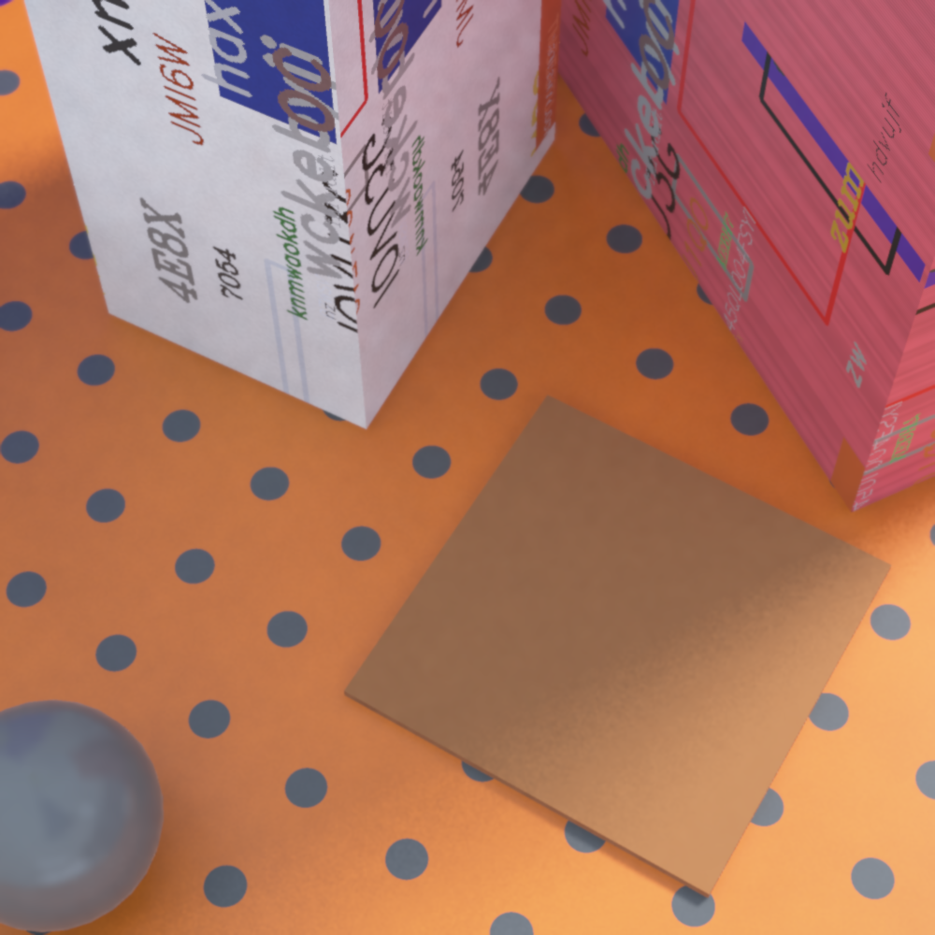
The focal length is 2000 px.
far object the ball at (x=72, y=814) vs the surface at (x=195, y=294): The surface at (x=195, y=294)
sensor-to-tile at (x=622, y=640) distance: 0.41 m
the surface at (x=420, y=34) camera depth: 0.37 m
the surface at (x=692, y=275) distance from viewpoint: 0.47 m
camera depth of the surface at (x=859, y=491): 0.42 m
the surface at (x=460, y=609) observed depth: 0.42 m
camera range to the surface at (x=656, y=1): 0.42 m
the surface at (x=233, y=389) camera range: 0.45 m
